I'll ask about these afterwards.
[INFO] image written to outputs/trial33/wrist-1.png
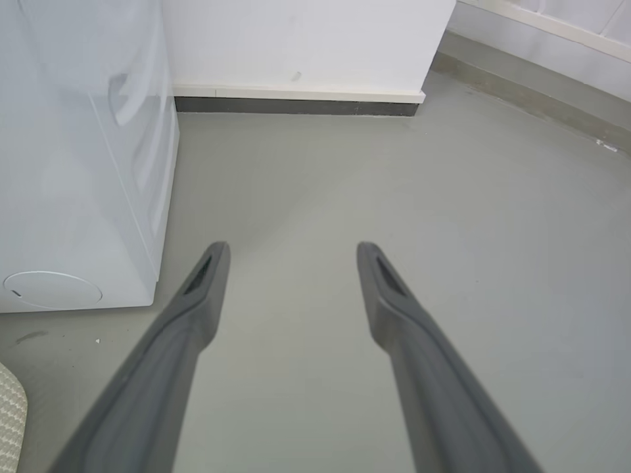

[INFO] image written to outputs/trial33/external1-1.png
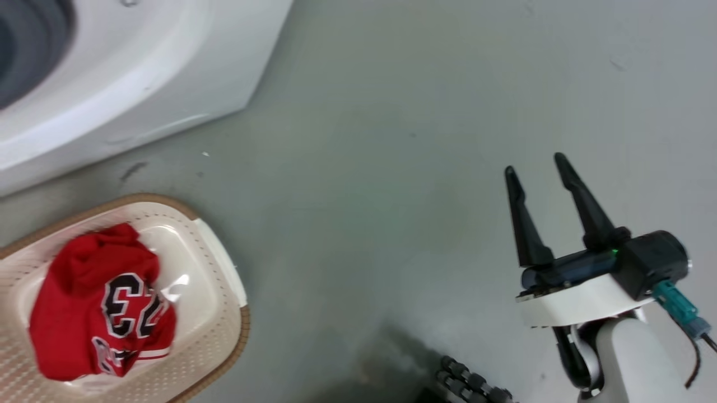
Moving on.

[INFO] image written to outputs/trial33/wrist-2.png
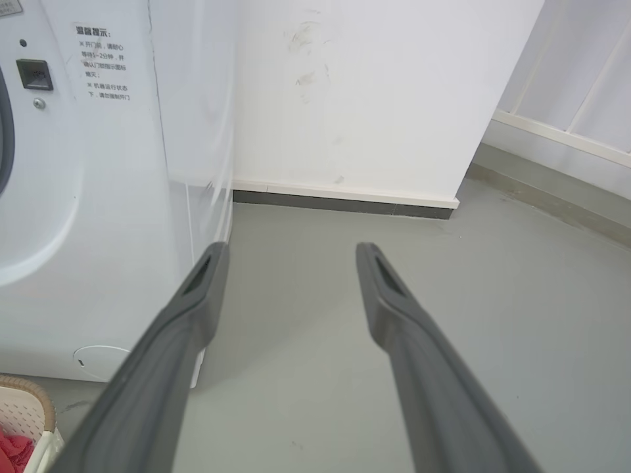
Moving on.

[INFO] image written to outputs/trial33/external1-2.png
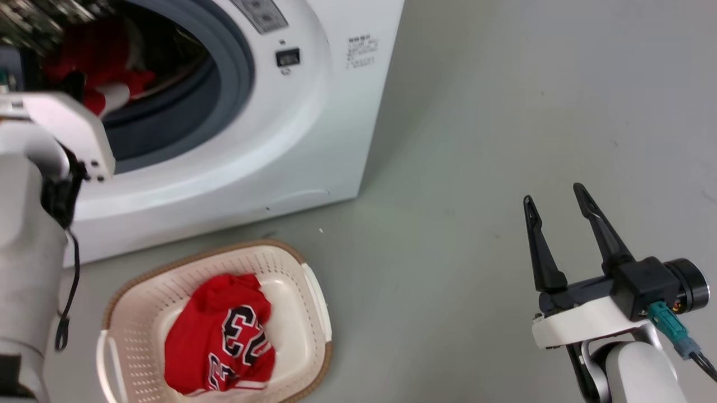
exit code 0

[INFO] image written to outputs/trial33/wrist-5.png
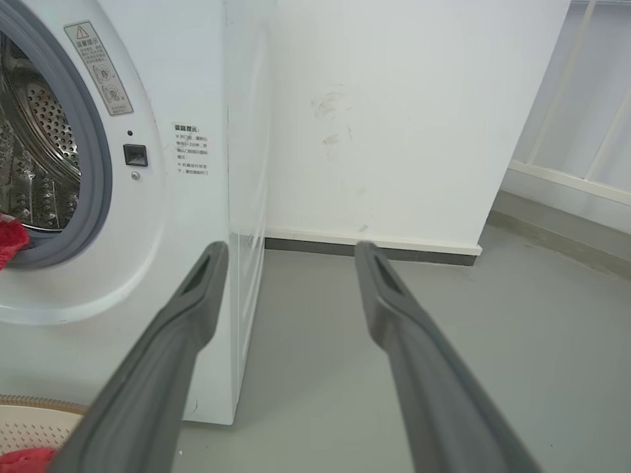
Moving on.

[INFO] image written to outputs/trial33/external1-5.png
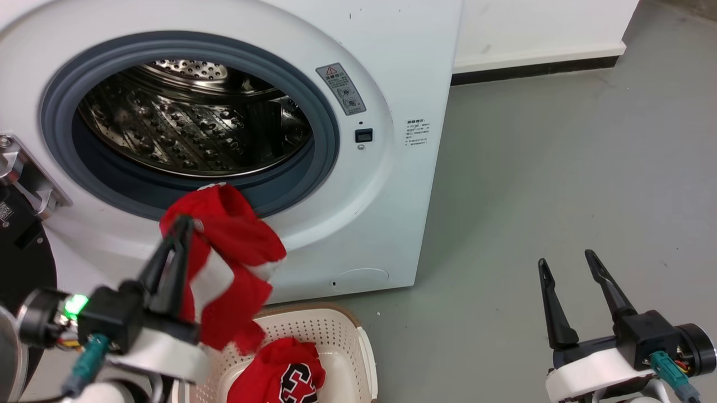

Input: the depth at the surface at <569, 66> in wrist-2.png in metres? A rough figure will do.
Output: 1.20 m
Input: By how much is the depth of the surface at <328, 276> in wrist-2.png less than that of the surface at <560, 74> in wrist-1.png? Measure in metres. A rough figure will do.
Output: 0.46 m
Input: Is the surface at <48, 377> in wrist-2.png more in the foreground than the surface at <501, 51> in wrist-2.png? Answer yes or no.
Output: yes
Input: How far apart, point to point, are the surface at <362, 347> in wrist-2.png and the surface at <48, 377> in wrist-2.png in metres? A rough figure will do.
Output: 0.55 m
